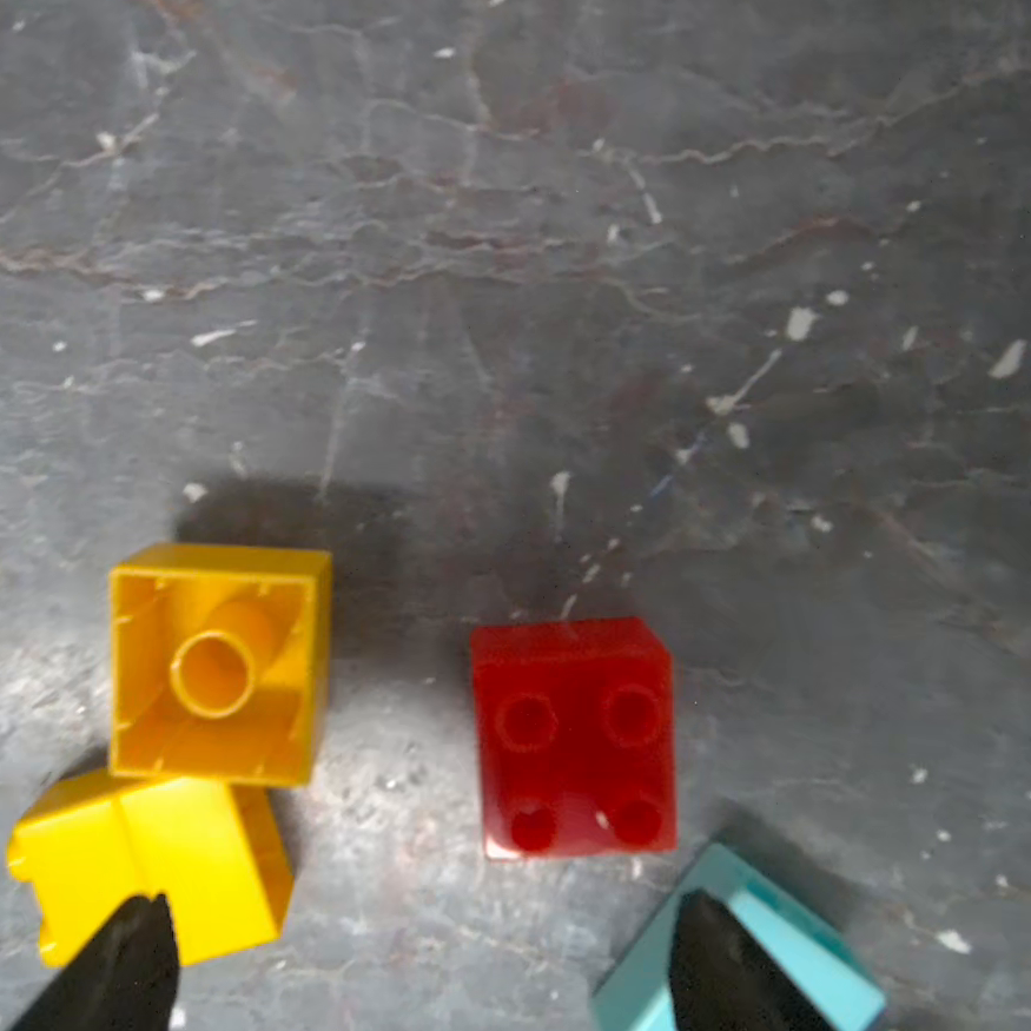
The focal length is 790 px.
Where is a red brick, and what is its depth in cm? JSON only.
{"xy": [569, 735], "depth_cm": 12.6}
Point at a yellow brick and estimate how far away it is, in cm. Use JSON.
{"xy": [151, 864], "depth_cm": 13.5}
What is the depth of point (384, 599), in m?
0.14
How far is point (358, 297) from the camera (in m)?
0.14
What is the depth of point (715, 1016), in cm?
7.6
